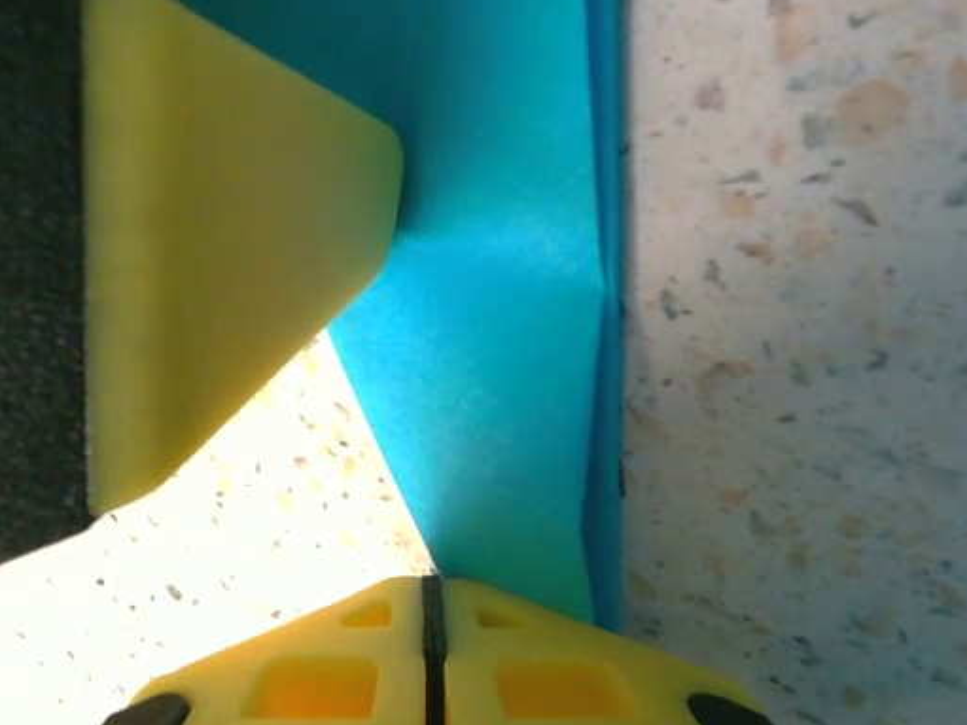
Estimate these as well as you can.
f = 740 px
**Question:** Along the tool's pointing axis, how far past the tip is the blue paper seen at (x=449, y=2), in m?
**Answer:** 0.006 m more.

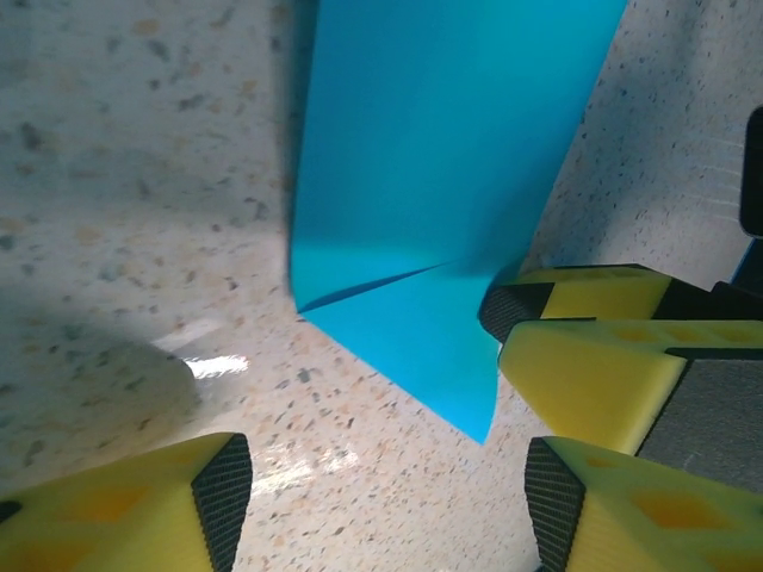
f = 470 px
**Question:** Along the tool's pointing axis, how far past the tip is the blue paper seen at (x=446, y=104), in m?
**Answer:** 0.050 m more.

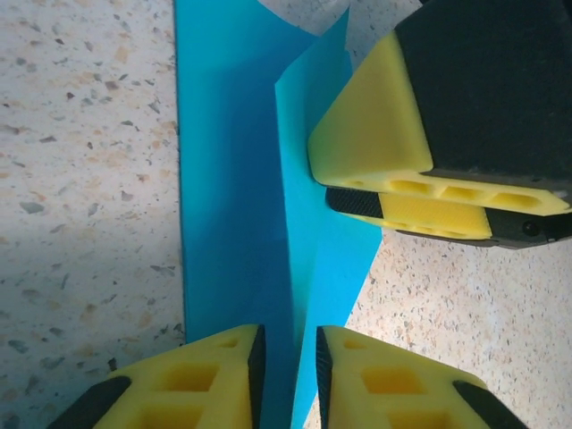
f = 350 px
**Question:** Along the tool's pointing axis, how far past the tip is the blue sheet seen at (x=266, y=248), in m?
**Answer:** 0.032 m more.

